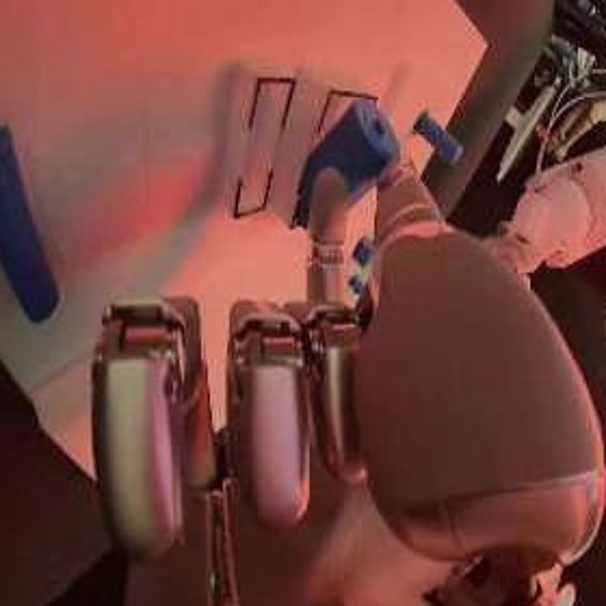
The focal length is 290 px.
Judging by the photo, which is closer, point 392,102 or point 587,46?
point 392,102

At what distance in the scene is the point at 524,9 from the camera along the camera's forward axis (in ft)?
0.720

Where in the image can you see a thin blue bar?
(5, 217)

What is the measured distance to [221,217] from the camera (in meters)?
0.144

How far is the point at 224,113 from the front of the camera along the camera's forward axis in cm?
10.8

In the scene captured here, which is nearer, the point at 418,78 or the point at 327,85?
the point at 327,85

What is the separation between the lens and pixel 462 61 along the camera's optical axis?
8.15 inches

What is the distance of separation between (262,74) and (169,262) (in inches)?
3.19

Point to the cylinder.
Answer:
(351, 152)

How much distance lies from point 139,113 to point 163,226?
43 mm

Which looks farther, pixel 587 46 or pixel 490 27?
pixel 587 46

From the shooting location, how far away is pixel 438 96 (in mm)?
218

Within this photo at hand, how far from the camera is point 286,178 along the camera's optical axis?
0.139m

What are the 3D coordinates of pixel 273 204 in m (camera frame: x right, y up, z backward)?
(-0.016, 0.040, -0.147)

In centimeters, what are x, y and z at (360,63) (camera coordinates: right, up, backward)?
(2.7, 10.4, -13.6)

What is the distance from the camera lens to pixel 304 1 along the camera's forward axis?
0.093 m

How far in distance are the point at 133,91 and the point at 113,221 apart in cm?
4.0

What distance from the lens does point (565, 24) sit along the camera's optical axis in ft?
1.061

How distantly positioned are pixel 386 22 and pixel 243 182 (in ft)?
0.343
